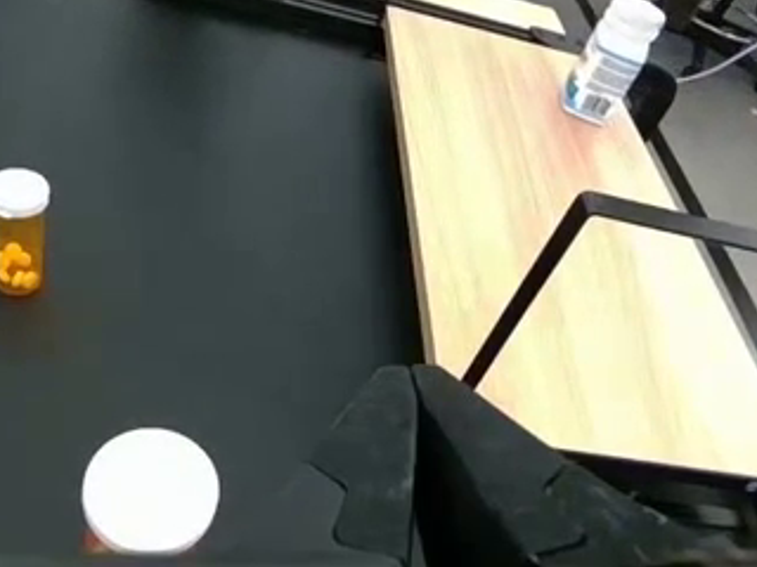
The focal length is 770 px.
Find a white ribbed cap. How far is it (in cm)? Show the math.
Location: (152, 476)
Opposite edges: (81, 491), (218, 491)
Size in pixels = 218 - 81 = 137 px
Real size ~ 4.5 cm
Distance from the camera = focal length * real size / size in pixels = 770 * 4.5 / 137 = 25.3 cm
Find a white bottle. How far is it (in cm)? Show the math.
Location: (616, 55)
Opposite edges: (581, 116), (645, 0)
Size in pixels = sqrt((645 - 581)**2 + (116 - 0)**2) = 132 px
Real size ~ 8.9 cm
Distance from the camera = focal length * real size / size in pixels = 770 * 8.9 / 132 = 51.9 cm
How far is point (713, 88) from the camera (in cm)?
294.4
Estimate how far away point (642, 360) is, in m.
0.400
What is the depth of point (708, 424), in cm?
38.2
